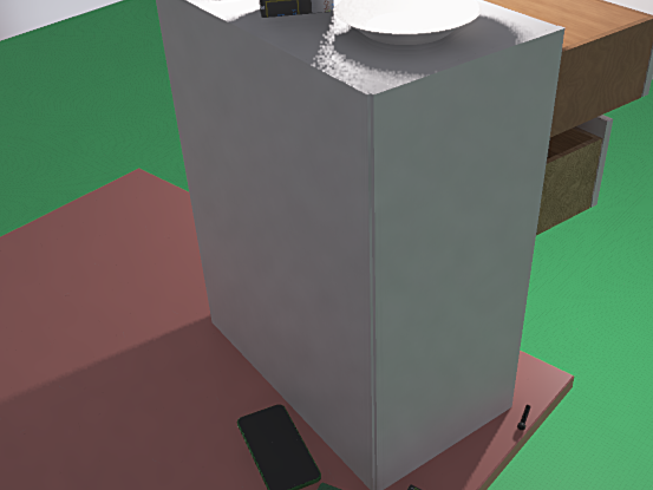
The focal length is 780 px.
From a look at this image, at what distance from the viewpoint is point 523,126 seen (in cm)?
88.2

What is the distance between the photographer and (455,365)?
3.376ft

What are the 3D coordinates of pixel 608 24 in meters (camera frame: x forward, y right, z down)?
(1.021, 0.366, -0.286)

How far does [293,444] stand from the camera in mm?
1130

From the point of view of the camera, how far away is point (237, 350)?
1.315 m

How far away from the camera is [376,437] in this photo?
99.8 cm

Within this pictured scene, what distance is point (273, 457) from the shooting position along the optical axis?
1.113 m

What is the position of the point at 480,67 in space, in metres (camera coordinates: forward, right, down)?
(0.796, 0.155, -0.178)

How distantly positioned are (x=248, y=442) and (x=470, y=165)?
0.541 m

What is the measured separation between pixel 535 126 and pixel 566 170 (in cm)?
13.4

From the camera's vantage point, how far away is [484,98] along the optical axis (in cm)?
82.1

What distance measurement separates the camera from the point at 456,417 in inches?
43.10

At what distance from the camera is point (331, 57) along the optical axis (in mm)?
807

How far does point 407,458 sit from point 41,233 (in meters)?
0.957

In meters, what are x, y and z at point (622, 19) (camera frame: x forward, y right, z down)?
(1.001, 0.377, -0.286)

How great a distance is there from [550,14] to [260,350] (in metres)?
0.650
